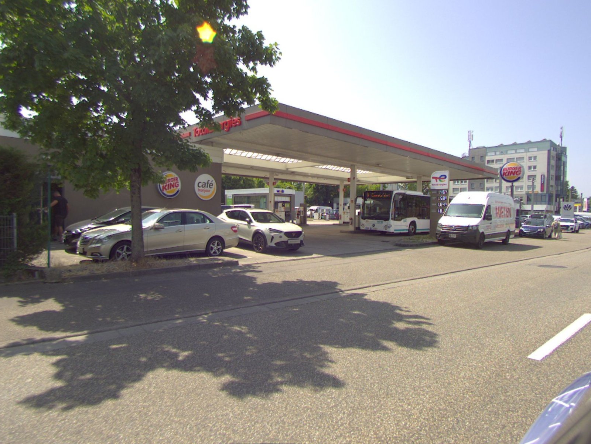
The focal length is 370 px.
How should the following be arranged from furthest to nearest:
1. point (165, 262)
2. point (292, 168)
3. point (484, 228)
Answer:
point (292, 168)
point (484, 228)
point (165, 262)

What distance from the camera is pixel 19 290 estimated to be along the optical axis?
604 centimetres

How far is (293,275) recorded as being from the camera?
876 centimetres

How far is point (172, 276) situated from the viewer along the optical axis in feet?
26.0

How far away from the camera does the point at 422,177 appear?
35.2 m

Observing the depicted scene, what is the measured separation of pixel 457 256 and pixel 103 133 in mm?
12471

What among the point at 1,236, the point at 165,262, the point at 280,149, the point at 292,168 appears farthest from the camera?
the point at 292,168

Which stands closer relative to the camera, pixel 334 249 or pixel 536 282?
pixel 536 282

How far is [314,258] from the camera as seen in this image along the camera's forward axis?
11.9m

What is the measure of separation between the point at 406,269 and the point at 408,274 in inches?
28.6

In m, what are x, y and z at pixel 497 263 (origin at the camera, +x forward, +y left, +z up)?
(12.78, -6.72, -1.35)

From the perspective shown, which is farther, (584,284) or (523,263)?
(523,263)

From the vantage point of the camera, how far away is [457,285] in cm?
863

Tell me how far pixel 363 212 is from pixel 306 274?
17491 millimetres

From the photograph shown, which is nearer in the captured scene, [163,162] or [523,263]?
[163,162]

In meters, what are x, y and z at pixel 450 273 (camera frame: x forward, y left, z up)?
(10.39, -4.22, -1.36)

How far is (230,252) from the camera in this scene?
12.3 metres

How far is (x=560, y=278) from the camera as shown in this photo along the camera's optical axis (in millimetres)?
9855

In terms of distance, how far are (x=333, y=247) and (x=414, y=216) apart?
12519 millimetres

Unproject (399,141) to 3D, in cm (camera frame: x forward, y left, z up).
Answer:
(2205, -608, 455)

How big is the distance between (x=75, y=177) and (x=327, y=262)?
7.09 meters

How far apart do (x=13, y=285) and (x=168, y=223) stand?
5274 millimetres

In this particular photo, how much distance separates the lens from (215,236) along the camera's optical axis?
11314 millimetres
